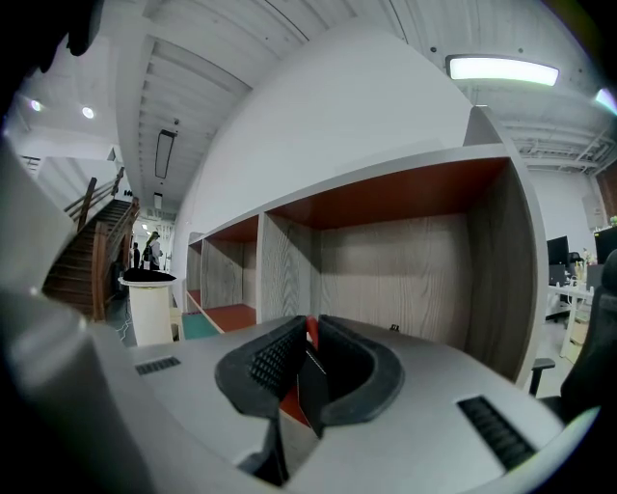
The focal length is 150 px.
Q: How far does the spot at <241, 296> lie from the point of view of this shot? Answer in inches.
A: 17.2
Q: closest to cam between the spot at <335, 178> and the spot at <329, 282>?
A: spot at <335, 178>
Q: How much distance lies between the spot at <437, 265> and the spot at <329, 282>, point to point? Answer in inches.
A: 6.9
